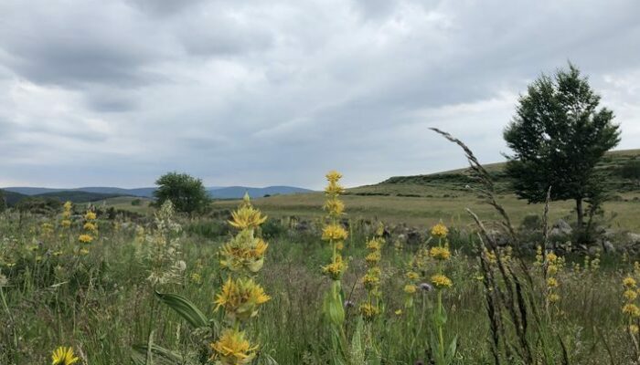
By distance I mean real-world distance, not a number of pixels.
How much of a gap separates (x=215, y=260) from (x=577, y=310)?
517cm

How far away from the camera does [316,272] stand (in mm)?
9094

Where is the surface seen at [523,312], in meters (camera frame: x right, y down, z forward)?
(0.68, 0.44, 1.55)

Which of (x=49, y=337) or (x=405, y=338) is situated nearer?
(x=49, y=337)

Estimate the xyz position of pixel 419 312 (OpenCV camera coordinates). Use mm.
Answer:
(1024, 1345, 4781)

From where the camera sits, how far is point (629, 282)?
4.55 metres

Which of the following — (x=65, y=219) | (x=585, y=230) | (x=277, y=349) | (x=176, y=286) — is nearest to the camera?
(x=277, y=349)

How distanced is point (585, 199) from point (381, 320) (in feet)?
121

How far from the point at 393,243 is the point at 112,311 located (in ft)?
41.0

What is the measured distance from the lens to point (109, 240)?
31.1ft

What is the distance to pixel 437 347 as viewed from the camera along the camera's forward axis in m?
2.79

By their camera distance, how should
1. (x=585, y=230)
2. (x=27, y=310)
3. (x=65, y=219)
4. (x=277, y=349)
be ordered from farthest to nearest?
(x=585, y=230) → (x=65, y=219) → (x=27, y=310) → (x=277, y=349)

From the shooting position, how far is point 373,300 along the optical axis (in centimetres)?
495

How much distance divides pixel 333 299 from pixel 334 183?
60 cm

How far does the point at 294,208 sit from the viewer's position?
6494 centimetres

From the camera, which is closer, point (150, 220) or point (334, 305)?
point (334, 305)

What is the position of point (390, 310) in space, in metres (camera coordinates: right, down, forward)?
(0.75, 1.36, 4.90)

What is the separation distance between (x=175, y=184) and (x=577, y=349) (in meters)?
57.2

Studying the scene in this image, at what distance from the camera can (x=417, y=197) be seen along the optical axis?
75312 mm

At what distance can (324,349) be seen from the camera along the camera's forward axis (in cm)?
299

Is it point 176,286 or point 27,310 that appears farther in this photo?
point 176,286

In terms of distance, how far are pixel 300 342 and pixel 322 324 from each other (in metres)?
0.34

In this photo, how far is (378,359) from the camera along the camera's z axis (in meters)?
2.34
